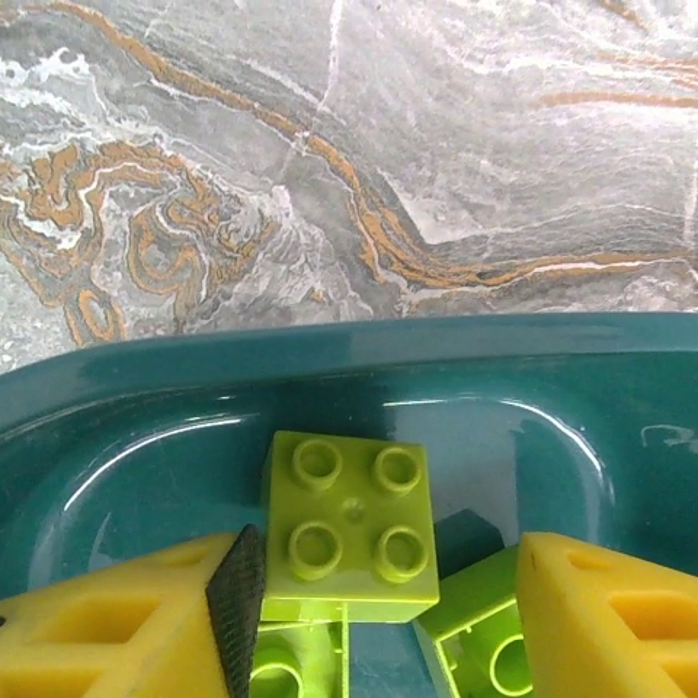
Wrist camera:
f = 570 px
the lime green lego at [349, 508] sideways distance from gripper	Left by 0.7 cm.
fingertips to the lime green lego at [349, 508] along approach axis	1.7 cm.
